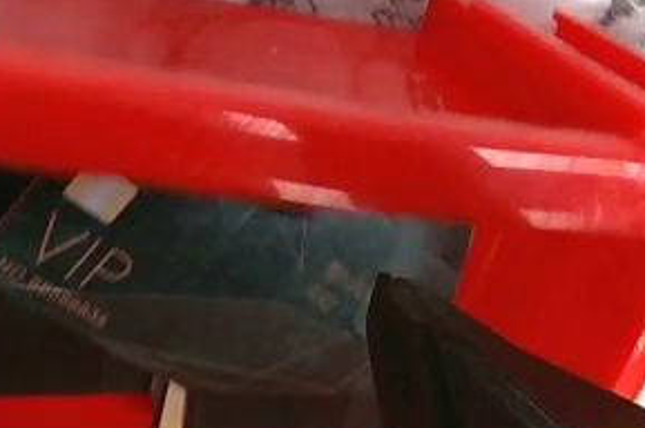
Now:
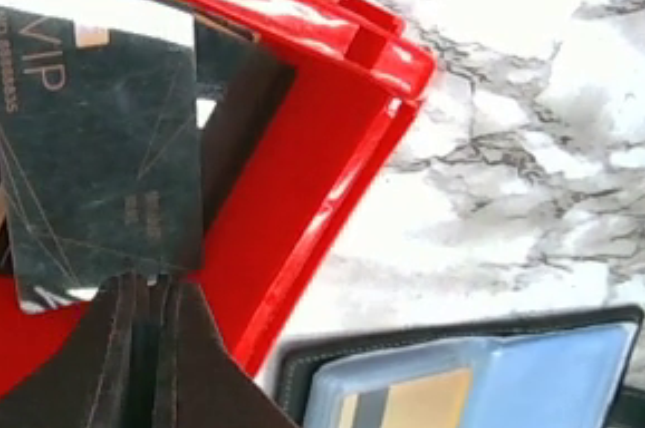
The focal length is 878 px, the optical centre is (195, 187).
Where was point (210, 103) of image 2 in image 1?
moved
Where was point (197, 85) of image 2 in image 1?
moved
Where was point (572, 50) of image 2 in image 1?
out of view
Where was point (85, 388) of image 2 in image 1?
on the gripper
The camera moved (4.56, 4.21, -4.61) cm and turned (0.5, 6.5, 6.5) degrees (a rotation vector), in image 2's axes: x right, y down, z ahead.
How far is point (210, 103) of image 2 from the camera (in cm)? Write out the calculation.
In image 1: it moved, so can't triangulate
Depth ≈ 24.5 cm
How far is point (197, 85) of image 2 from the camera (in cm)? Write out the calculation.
In image 1: it moved, so can't triangulate
Depth ≈ 23.5 cm
